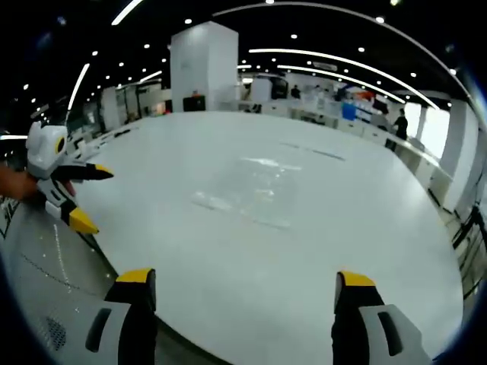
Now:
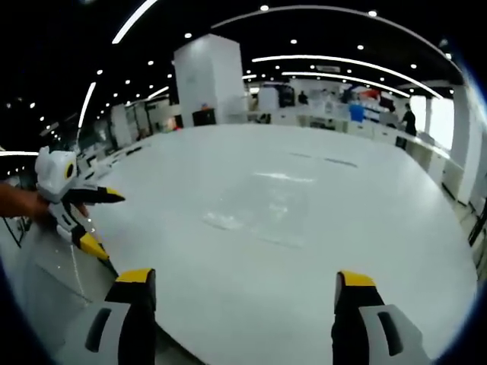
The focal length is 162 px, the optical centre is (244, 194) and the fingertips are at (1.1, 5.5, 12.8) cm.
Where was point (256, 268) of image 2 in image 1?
[246, 249]
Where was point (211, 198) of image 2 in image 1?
[199, 180]
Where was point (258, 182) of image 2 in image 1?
[247, 167]
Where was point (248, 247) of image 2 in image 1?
[237, 228]
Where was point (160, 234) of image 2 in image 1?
[149, 213]
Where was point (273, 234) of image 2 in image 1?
[262, 217]
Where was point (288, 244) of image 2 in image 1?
[276, 228]
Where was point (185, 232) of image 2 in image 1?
[173, 211]
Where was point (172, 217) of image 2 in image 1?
[160, 196]
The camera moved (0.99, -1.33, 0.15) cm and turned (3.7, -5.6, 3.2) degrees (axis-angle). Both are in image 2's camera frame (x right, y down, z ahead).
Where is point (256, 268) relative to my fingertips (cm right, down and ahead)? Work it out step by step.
In image 1: (246, 249)
Lens distortion: too large to triangulate
Estimated depth ≈ 19.2 cm
Right of the camera ≈ 1.6 cm
Down from the camera ≈ 9.6 cm
From the fingertips = (right, down, depth) - fingertips = (1.6, 9.6, 19.2) - (1.1, 5.5, 12.8) = (0.5, 4.1, 6.4) cm
Between the fingers? no
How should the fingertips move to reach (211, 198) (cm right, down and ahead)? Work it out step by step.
In image 1: (199, 180)
Lens distortion: small
With the camera's turn undone = (199, 180) rotated by (-3.7, 5.6, -3.2) degrees = (215, 193)
Disparity in y = 193 - 198 = -5 px, too small to triangulate
Estimated depth ≈ 34.0 cm
Right of the camera ≈ -7.0 cm
Down from the camera ≈ 1.0 cm
From the fingertips = (right, down, depth) - fingertips = (-7.0, 1.0, 34.0) - (1.1, 5.5, 12.8) = (-8.1, -4.5, 21.2) cm
Between the fingers? no
